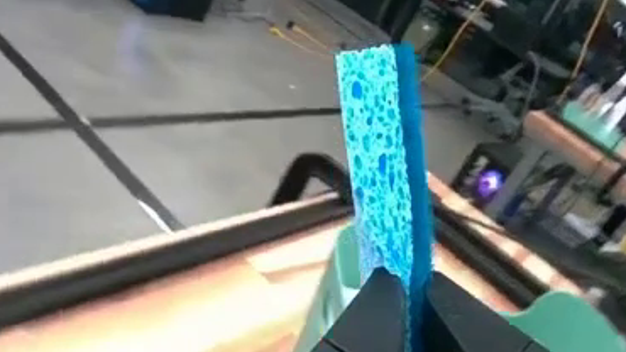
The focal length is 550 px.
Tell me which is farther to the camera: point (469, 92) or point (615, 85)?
point (469, 92)

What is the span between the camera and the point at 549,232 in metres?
2.838

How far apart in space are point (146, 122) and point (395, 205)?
2.396 m

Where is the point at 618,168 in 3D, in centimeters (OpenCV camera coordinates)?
(97.9, -2.5, 167.4)

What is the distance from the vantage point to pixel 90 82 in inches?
97.28

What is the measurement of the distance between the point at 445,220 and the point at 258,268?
0.334 m

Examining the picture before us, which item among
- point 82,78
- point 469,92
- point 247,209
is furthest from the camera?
point 469,92

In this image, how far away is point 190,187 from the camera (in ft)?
6.951

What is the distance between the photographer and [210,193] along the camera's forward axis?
7.038 feet

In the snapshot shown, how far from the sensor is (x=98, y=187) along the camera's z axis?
1.899 meters

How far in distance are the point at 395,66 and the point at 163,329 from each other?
14.15 inches

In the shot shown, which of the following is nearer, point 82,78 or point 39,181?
point 39,181

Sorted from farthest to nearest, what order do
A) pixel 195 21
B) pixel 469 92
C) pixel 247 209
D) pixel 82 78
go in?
pixel 469 92, pixel 195 21, pixel 82 78, pixel 247 209

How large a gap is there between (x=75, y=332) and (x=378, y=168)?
1.114ft

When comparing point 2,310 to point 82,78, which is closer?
point 2,310

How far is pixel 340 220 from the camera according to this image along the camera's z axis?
0.654 meters

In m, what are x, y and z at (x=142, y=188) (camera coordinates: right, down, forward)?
(-0.590, 0.048, 1.981)

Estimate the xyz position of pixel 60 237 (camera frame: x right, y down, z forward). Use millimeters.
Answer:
(-723, 180, 1638)

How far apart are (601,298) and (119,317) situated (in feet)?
2.154

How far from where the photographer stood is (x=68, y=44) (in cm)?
266.4

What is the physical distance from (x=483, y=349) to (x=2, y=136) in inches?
83.70

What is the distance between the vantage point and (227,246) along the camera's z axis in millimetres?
513

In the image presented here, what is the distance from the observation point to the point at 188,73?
9.756 ft
